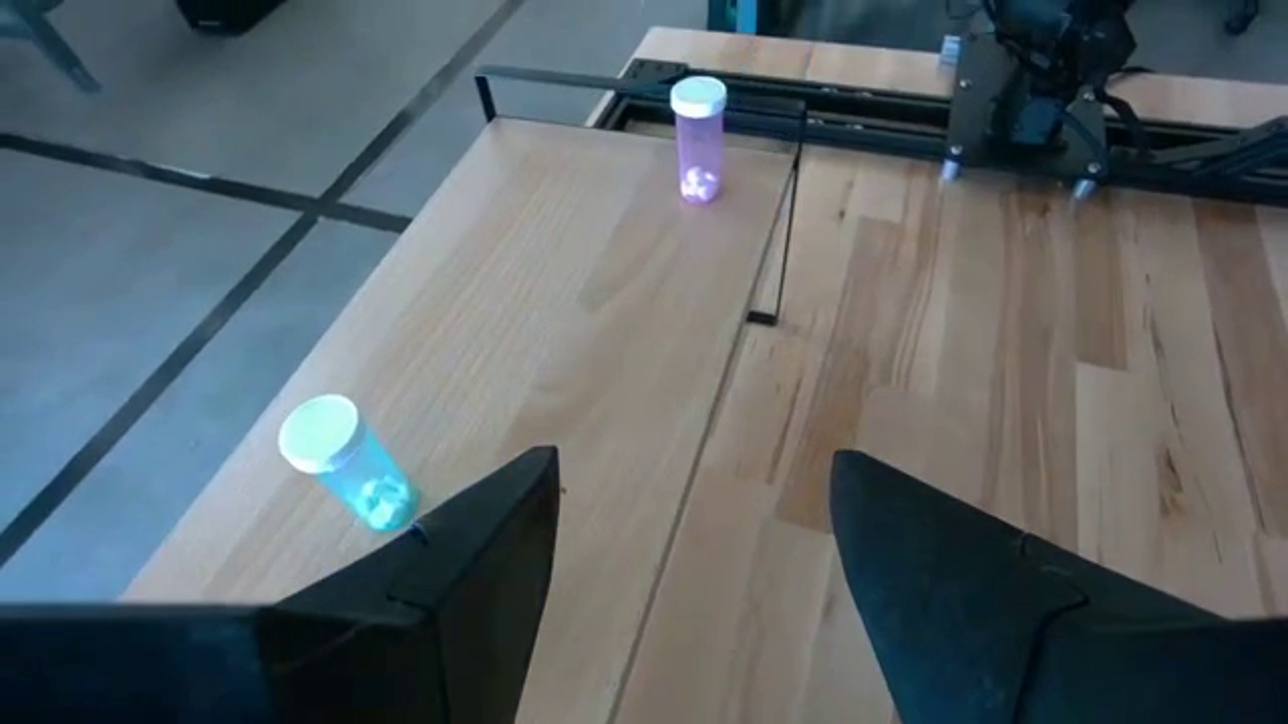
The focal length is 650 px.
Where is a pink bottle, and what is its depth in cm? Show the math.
Pixel: (699, 137)
Opposite edges: (698, 77), (698, 204)
Apparent size = 204 − 77 = 127 px
Physical size ≈ 6.3 cm
Distance from the camera = focal length × physical size / apparent size = 650 × 6.3 / 127 = 32.2 cm
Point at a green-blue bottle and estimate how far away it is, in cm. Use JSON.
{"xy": [343, 463], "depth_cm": 21.4}
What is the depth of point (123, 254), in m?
1.88
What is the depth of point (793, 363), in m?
0.47
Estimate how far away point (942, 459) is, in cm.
41.3
